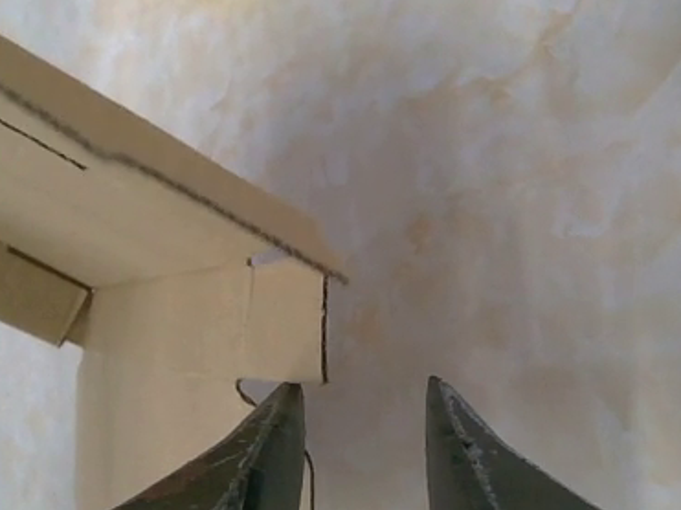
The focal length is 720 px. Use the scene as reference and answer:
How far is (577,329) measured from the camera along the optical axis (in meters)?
0.226

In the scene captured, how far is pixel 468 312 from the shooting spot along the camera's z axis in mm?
260

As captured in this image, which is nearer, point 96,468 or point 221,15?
point 96,468

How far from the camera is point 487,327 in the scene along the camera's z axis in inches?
10.00

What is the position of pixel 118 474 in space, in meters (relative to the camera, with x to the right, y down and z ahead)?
(-0.082, 0.081, 0.267)

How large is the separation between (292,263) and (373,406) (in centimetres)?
15.8

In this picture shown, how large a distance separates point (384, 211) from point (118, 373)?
0.121 m

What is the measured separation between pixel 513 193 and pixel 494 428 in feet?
0.272

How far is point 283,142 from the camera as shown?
0.347m

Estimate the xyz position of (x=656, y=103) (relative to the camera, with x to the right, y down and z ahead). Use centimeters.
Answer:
(9.3, -4.5, 20.9)

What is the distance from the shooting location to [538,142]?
23.9 centimetres

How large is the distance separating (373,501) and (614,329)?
133 mm

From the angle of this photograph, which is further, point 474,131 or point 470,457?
point 474,131

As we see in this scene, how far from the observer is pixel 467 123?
0.263 meters

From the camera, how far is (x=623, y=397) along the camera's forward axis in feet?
0.700

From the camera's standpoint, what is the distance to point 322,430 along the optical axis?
0.321 m

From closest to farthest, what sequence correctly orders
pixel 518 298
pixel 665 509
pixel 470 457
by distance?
pixel 470 457
pixel 665 509
pixel 518 298

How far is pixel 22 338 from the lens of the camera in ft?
2.034

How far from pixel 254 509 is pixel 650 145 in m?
0.174

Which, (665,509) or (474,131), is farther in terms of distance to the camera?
(474,131)

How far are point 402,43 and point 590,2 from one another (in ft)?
0.269

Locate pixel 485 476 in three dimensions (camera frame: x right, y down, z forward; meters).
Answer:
(0.019, 0.029, 0.092)

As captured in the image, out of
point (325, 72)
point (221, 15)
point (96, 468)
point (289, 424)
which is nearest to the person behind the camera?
point (289, 424)
